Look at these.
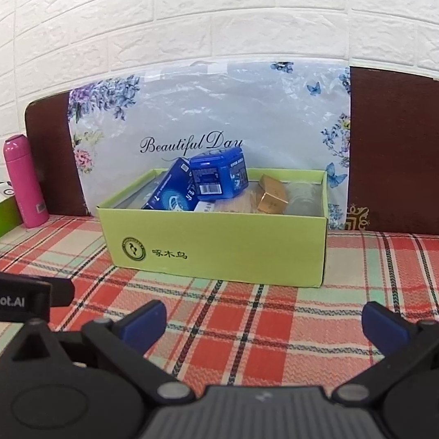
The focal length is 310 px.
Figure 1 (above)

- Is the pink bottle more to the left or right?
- Left
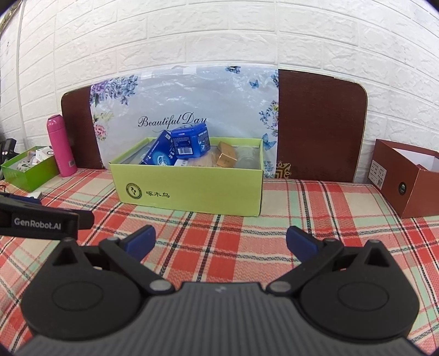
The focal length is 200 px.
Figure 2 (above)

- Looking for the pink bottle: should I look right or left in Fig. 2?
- Left
